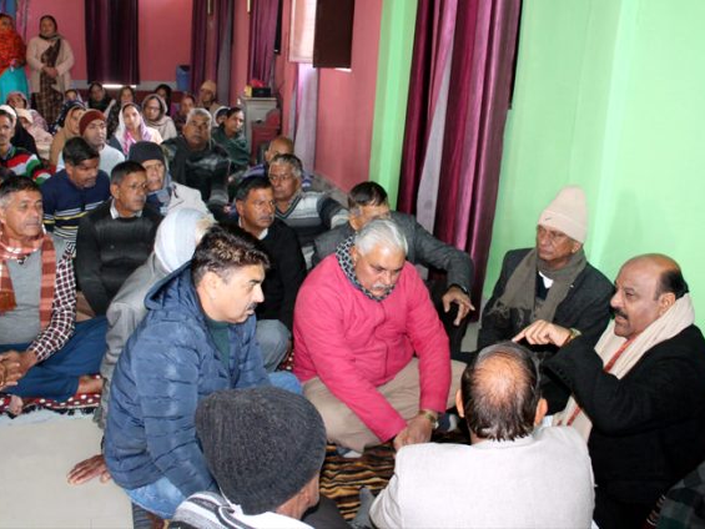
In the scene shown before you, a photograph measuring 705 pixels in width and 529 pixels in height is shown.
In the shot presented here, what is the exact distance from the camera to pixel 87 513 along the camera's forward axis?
265 cm

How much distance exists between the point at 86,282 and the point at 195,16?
10053 mm

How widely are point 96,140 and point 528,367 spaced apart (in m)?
4.59

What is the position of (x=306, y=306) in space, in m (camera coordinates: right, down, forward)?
(-0.18, 0.16, 2.83)

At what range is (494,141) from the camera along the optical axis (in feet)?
12.8

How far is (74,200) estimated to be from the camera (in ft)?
14.4

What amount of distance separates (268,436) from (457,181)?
312 centimetres

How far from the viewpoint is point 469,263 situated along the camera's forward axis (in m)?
3.70

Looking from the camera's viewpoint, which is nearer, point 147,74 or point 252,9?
point 252,9

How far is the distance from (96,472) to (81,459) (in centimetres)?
17

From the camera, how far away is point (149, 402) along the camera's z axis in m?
2.11

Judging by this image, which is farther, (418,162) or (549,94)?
(418,162)

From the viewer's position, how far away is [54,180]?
14.4ft

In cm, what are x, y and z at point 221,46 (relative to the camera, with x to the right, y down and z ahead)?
(-214, -356, 1188)

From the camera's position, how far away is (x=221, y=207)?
16.8 ft

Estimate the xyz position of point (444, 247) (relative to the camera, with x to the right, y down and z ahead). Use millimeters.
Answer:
(485, -88, 3820)

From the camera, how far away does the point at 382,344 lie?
300 cm

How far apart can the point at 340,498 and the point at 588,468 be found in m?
1.34

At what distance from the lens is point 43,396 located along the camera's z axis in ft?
11.0

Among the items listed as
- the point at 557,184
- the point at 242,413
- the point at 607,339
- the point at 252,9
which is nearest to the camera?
the point at 242,413

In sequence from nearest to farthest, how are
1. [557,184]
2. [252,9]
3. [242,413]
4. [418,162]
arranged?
[242,413]
[557,184]
[418,162]
[252,9]

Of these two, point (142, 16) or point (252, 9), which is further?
point (142, 16)

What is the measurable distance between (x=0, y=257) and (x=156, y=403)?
1.58 meters
